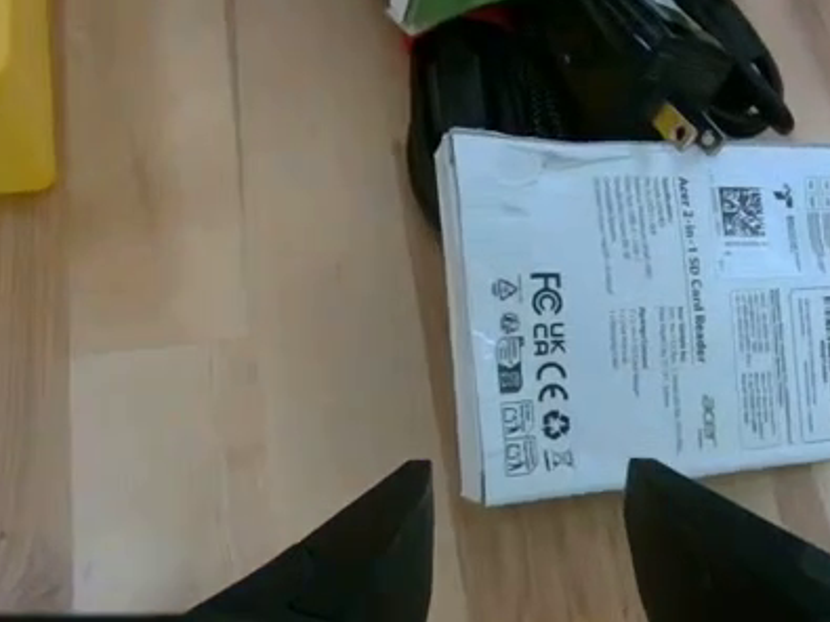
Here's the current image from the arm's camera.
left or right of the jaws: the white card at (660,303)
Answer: For alignment with the white card at (660,303), the direction of travel is right.
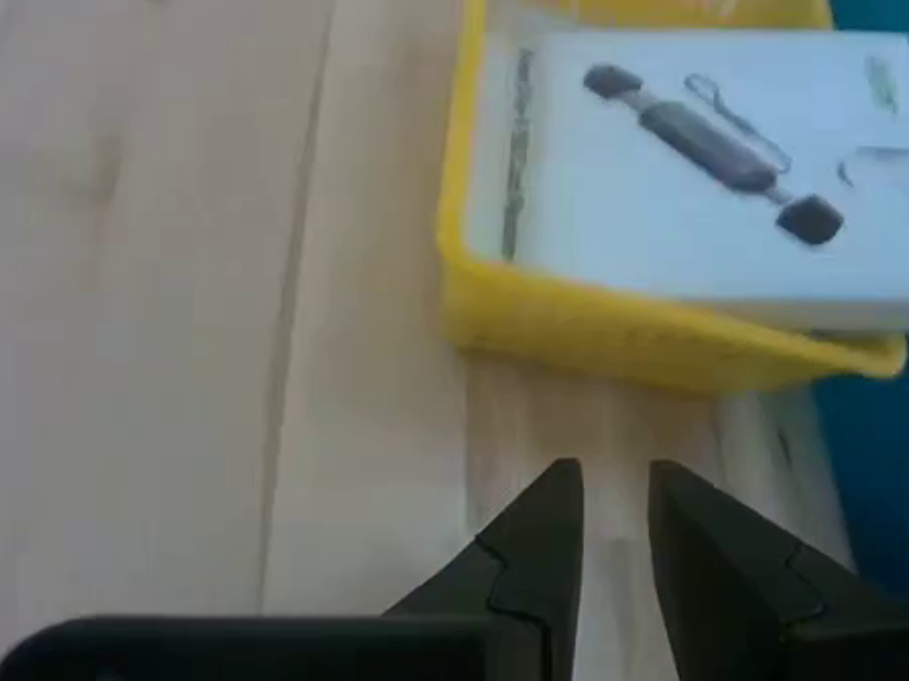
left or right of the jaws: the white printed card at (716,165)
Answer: For alignment with the white printed card at (716,165), the direction of travel is right.
